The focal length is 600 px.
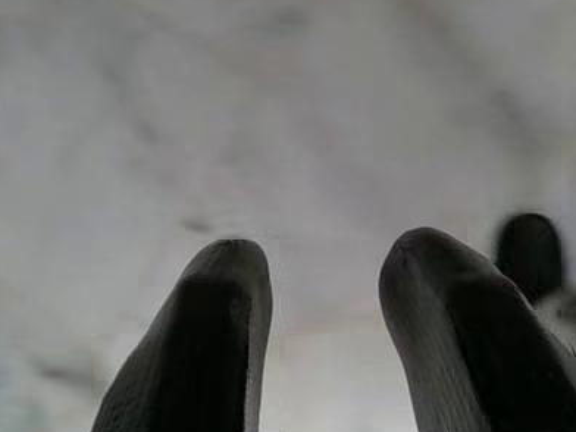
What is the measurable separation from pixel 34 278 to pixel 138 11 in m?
0.377

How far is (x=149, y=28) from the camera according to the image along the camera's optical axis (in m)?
0.787

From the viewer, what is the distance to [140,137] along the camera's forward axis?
0.777m

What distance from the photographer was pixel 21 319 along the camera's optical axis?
2.599 ft

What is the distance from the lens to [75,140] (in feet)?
2.588

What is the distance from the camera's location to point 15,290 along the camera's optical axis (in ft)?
2.606

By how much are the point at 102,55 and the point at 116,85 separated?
0.047 meters

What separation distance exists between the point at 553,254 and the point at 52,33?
0.677m

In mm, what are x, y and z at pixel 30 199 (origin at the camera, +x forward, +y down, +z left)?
(795, -22, 340)

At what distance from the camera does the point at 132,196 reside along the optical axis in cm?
77.2

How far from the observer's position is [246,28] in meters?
0.776

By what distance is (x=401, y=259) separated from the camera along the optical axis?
10.0cm

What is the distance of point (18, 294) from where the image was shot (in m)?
0.793

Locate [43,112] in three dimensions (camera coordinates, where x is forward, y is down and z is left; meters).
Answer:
(0.798, -0.137, 0.324)

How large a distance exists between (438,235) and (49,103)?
79.2 centimetres

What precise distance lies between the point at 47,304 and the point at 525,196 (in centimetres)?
60.1

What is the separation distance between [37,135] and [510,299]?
2.658 feet

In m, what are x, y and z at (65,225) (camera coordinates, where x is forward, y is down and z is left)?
(0.785, 0.013, 0.290)
